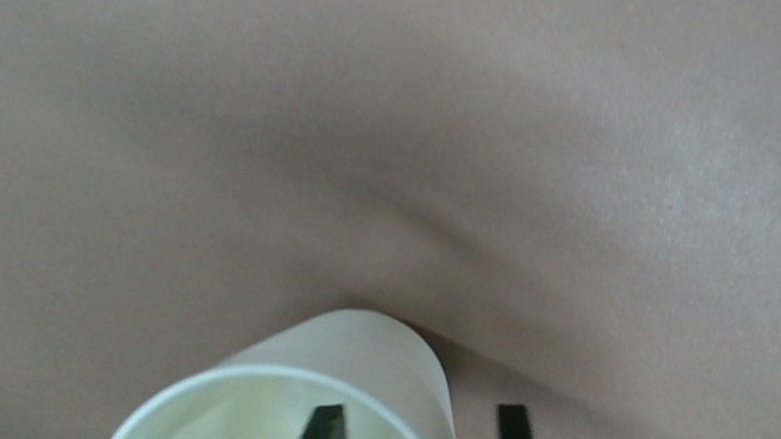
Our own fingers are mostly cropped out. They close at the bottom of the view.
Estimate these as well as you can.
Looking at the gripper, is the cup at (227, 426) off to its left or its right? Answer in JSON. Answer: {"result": "left"}
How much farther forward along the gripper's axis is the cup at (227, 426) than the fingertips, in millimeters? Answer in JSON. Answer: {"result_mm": 8}
